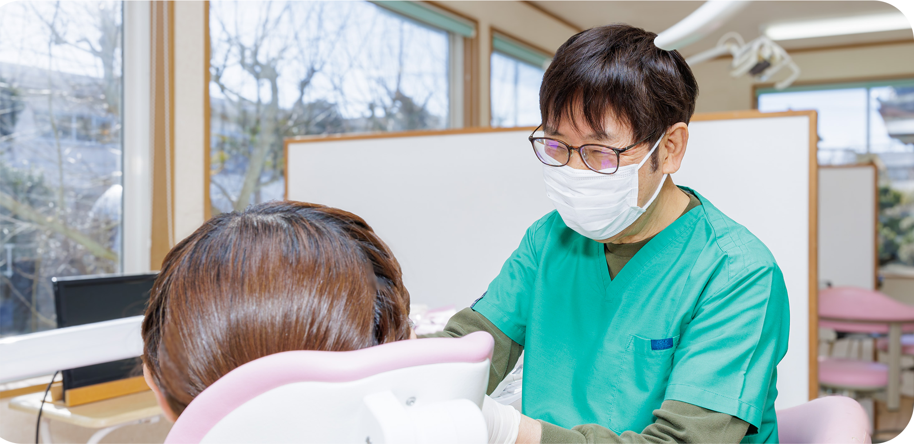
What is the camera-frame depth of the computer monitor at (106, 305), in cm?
149.2
